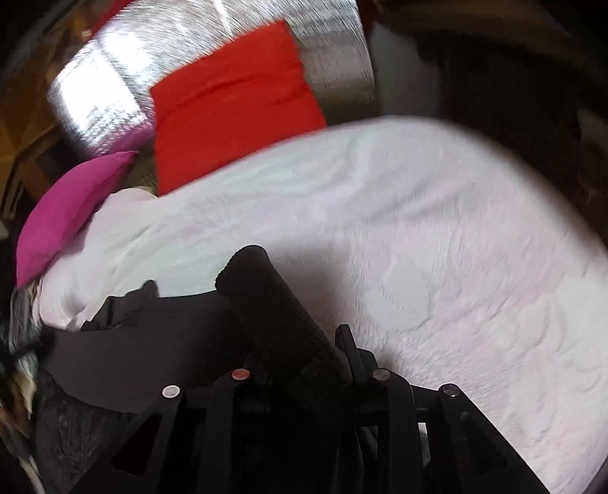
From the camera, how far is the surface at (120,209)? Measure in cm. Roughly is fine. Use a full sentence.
The surface at (120,209) lies at roughly 34 centimetres from the camera.
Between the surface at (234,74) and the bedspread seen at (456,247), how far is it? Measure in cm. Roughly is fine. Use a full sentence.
The Euclidean distance from the bedspread seen at (456,247) to the surface at (234,74) measures 54 centimetres.
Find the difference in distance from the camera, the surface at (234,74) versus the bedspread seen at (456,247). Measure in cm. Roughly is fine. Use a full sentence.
Along the optical axis, the surface at (234,74) is offset behind the bedspread seen at (456,247) by 22 centimetres.
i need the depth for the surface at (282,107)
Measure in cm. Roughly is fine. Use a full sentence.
The camera sees the surface at (282,107) at a depth of 38 centimetres.
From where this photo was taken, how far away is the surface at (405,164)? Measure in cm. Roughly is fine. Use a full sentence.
The surface at (405,164) sits 22 centimetres from the camera.
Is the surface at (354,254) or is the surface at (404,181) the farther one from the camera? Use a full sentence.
Between the surface at (354,254) and the surface at (404,181), the object deeper in the scene is the surface at (404,181).
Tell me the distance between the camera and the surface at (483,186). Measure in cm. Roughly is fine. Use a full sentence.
Measured from the camera, the surface at (483,186) is 17 centimetres away.
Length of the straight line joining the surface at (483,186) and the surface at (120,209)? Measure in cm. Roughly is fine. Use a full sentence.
Between the surface at (483,186) and the surface at (120,209), the distance is 57 centimetres.
